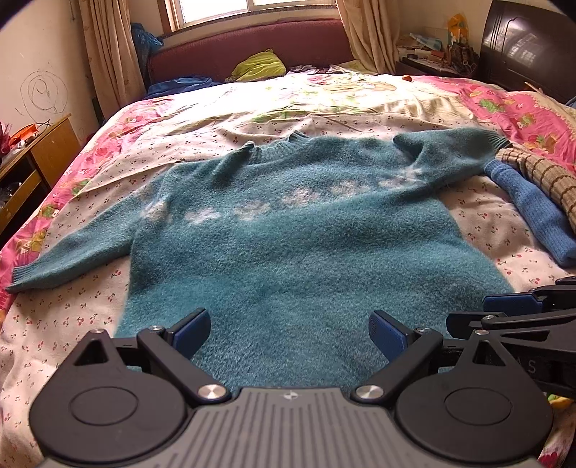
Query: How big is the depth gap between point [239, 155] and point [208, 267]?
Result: Approximately 6.1 in.
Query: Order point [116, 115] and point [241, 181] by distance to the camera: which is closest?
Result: Point [241, 181].
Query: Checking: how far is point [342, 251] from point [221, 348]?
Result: Approximately 6.6 in.
